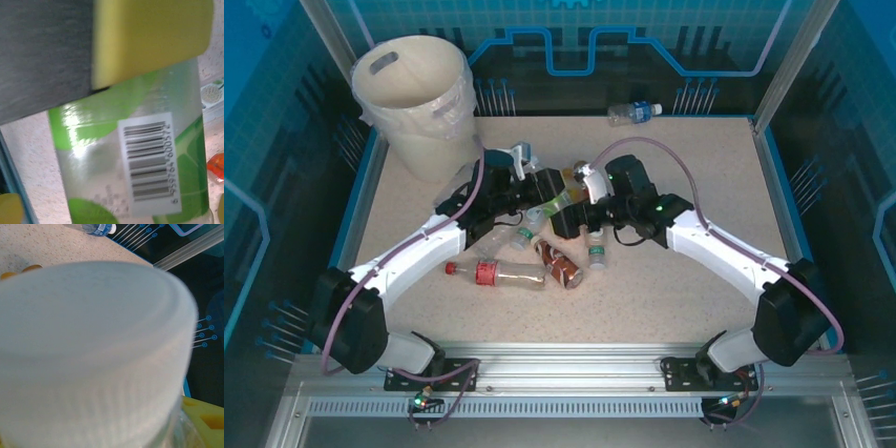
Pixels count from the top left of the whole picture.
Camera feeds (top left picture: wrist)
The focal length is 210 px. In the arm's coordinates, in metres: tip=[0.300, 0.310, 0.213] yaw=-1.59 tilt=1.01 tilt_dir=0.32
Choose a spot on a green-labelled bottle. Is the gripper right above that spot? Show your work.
Green-labelled bottle: at (131, 157)
Where the gripper would land: (119, 203)
Error right in the picture ≈ 0.019 m
Error up in the picture ≈ 0.010 m
Picture right, in the arm's axes = (cos(yaw), sin(yaw)) = (cos(-1.59), sin(-1.59)) = (-0.019, -1.000)
Picture up, in the arm's axes = (-sin(yaw), cos(yaw)) = (1.000, -0.019)
Move = error right × picture right + error up × picture up = 0.019 × (-0.019, -1.000) + 0.010 × (1.000, -0.019) = (0.010, -0.019) m
New position = tip + move = (0.300, 0.310) + (0.010, -0.019) = (0.310, 0.291) m
Distance to move = √(0.010² + (-0.019)²) = 0.021 m
Lined up (within 0.02 m)? 0.021 ≥ 0.02, so no
